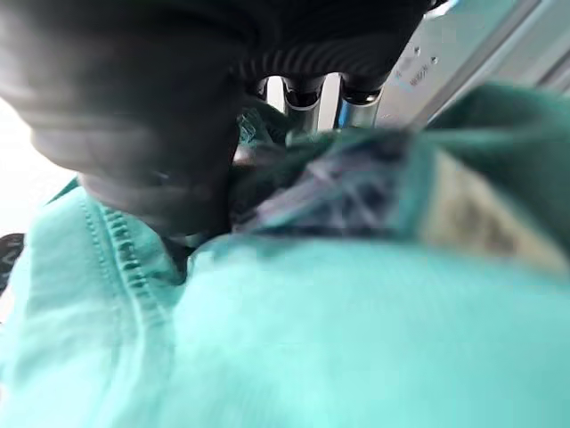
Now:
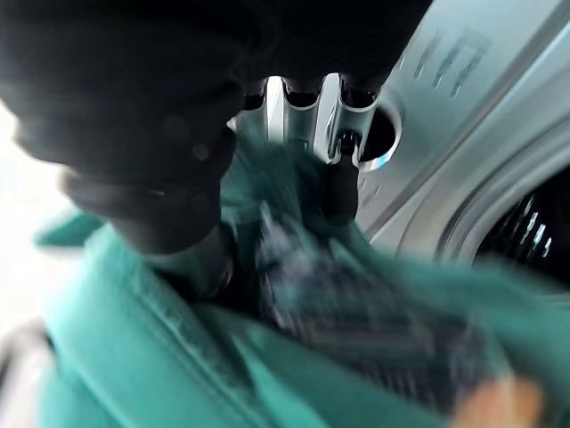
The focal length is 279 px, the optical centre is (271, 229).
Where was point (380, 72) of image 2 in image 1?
on the gripper
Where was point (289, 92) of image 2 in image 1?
on the gripper
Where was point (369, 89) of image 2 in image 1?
on the gripper
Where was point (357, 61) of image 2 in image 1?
on the gripper
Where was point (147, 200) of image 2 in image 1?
on the gripper
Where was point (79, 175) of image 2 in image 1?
on the gripper
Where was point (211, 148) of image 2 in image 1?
on the gripper
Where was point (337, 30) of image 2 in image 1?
on the gripper
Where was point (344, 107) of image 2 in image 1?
on the gripper
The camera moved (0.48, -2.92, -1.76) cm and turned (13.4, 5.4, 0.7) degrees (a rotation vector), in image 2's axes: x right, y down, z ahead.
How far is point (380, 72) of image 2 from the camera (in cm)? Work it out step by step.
In image 1: it moves with the camera, so can't triangulate
Estimated depth ~ 9.0 cm
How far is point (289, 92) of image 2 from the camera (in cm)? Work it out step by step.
In image 1: it moves with the camera, so can't triangulate
Estimated depth ~ 11.9 cm
